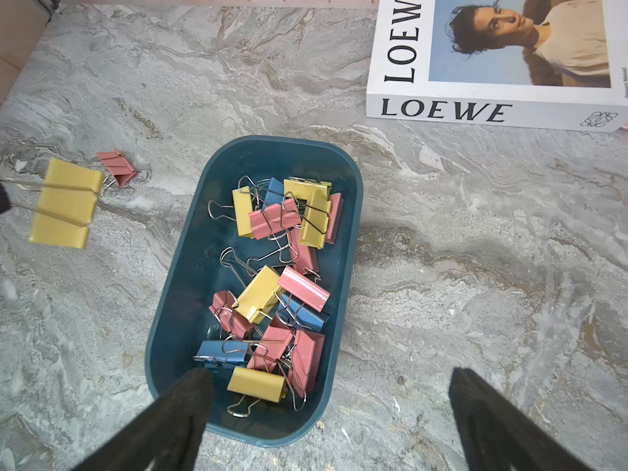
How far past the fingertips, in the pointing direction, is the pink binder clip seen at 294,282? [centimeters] Approximately 14.8 centimeters.
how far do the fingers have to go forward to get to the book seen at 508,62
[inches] Approximately 10.7 inches.
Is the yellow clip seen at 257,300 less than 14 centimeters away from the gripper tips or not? Nope.
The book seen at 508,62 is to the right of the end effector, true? Yep.
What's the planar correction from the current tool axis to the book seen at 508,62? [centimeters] Right by 18.9 centimeters, then up by 11.4 centimeters.
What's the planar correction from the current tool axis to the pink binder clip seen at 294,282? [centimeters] Left by 4.0 centimeters, then down by 6.8 centimeters.
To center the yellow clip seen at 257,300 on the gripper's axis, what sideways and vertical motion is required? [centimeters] Left by 7.7 centimeters, then down by 8.7 centimeters.
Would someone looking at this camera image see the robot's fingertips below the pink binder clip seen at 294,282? Yep.
